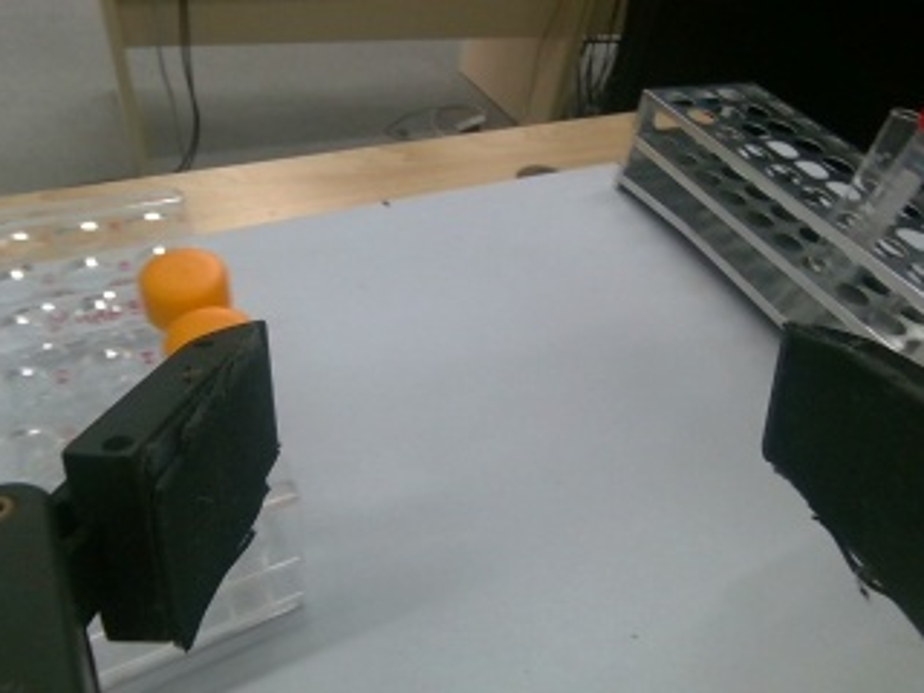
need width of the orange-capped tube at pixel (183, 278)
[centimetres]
2.0 centimetres.
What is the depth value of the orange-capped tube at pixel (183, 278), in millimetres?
151 millimetres.
